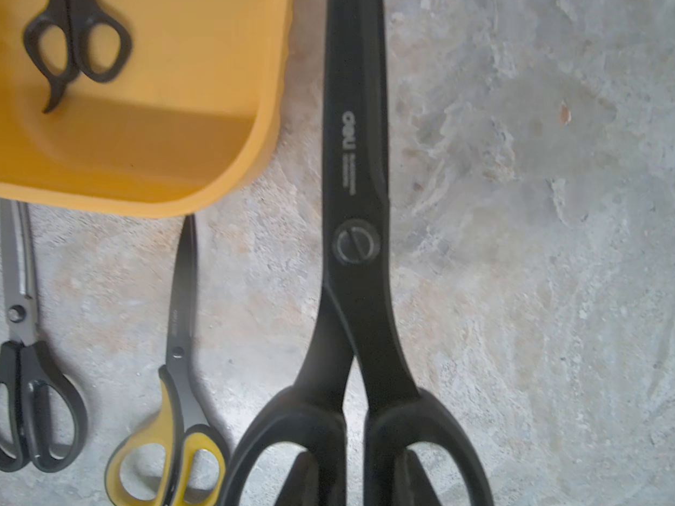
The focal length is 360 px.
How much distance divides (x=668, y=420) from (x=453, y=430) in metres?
0.219

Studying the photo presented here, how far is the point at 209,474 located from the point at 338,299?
205 mm

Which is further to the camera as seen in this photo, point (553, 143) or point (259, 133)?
point (553, 143)

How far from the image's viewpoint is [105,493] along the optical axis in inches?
9.30

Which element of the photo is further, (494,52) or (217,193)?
(494,52)

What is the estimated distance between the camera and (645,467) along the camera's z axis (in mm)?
215

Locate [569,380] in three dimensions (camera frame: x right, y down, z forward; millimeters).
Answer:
(141, 72, 212)

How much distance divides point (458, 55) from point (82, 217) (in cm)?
23.0

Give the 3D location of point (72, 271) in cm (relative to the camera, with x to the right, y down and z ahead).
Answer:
(-15.7, 1.0, 22.3)

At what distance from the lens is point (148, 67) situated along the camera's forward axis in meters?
0.206

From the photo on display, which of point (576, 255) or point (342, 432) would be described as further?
point (576, 255)

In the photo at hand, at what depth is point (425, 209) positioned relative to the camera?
0.207 m

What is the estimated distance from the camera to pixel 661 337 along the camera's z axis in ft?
0.677

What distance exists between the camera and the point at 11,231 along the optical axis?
21.9 centimetres

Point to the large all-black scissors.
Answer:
[355,168]

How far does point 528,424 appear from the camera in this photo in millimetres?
216

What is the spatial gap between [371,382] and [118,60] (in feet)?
0.696

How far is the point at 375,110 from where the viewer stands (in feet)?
0.249
